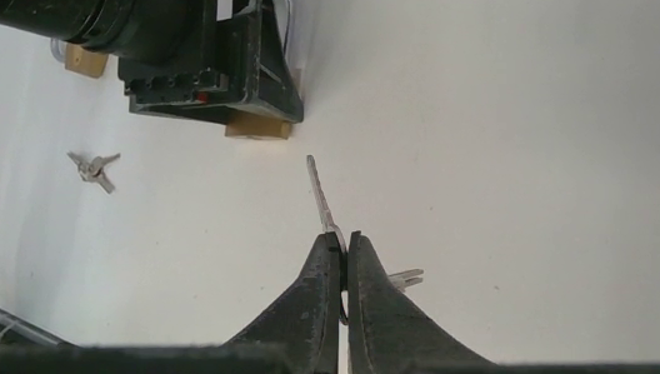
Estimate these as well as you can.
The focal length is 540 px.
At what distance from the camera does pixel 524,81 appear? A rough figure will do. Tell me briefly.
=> 30 centimeters from the camera.
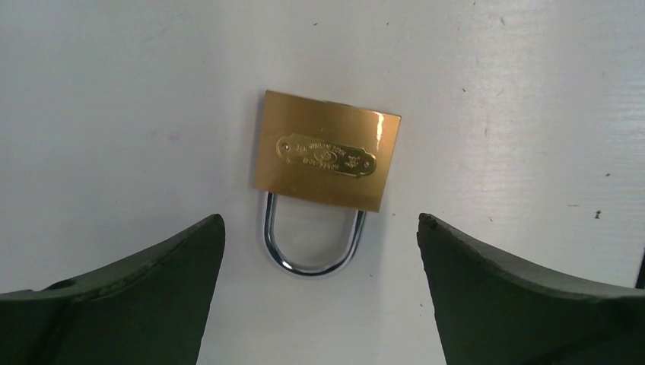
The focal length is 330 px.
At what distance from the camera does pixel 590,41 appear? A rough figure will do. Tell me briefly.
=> 15 centimeters from the camera.
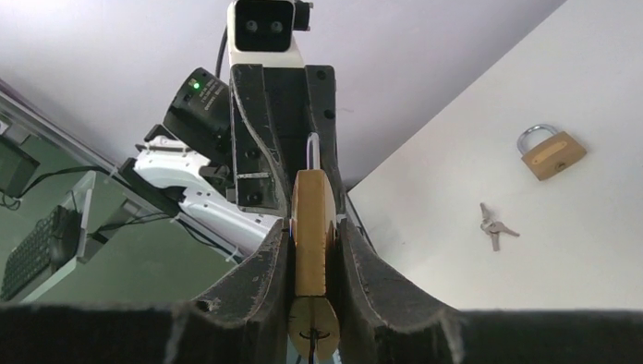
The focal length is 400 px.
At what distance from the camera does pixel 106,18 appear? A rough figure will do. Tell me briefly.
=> 69 centimeters from the camera.
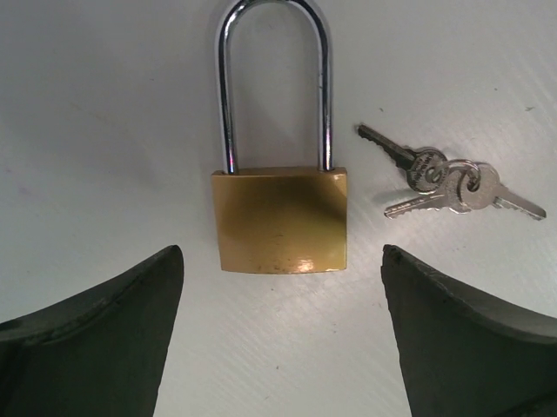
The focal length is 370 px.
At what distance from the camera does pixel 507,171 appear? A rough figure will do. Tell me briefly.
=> 16 centimeters from the camera.
